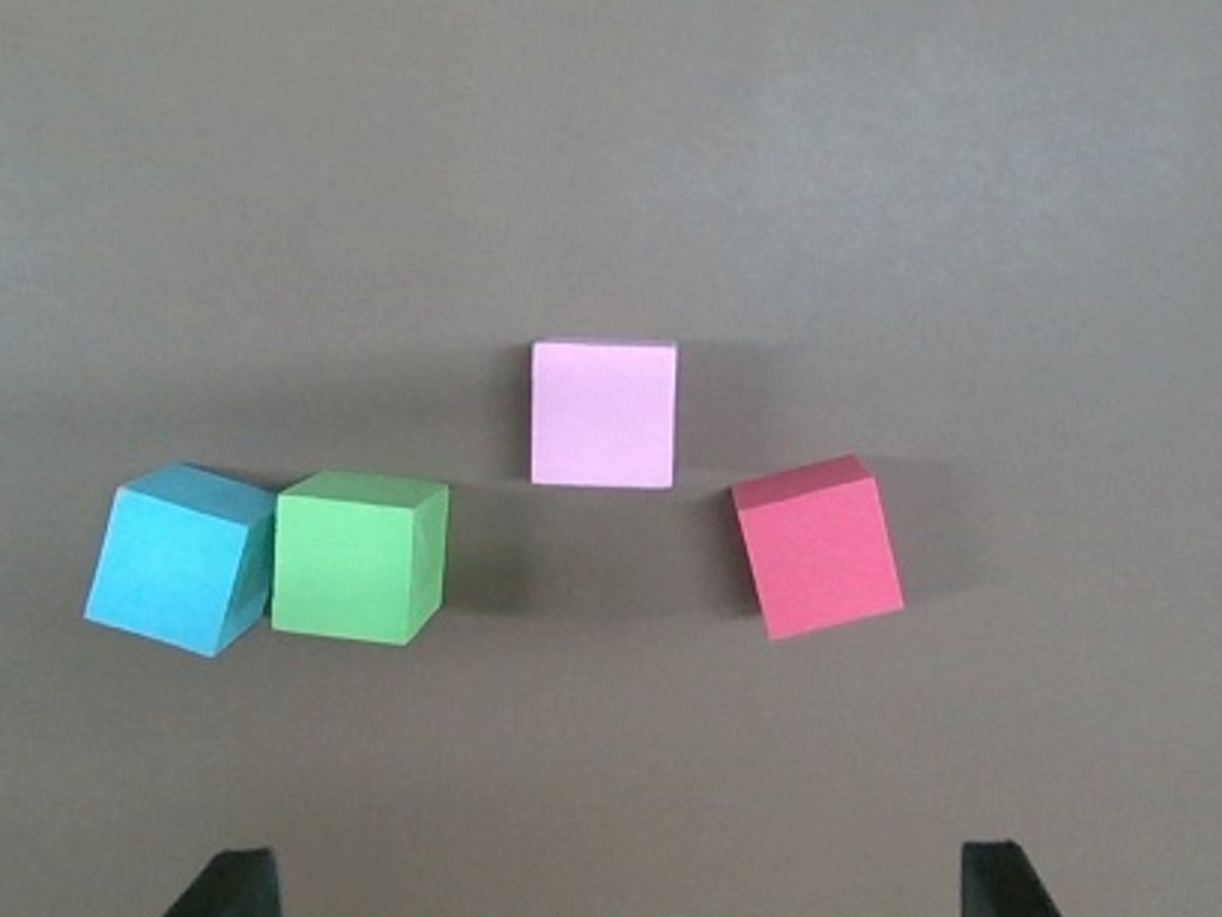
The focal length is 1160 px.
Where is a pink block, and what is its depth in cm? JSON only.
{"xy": [817, 533], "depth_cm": 49.1}
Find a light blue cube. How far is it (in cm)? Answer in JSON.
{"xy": [186, 569], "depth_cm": 49.2}
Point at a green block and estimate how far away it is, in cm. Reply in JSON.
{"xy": [357, 539], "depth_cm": 48.9}
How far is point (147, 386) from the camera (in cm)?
54.0
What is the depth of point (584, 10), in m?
0.52
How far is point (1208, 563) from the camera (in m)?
0.55
